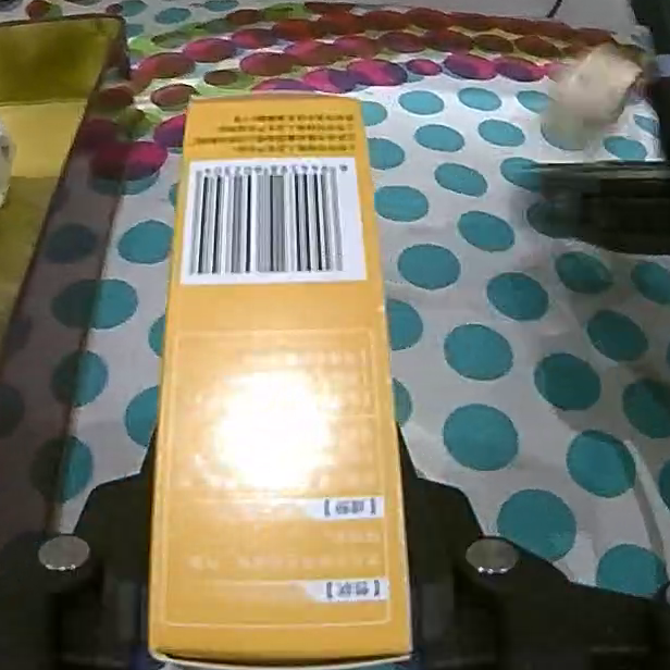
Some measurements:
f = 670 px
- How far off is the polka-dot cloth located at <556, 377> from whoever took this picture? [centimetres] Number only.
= 21.2
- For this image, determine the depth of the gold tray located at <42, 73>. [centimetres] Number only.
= 32.0
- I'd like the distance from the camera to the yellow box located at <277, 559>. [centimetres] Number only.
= 7.1
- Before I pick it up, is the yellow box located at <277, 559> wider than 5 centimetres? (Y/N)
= N
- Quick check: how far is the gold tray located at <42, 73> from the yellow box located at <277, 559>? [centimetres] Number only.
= 30.3
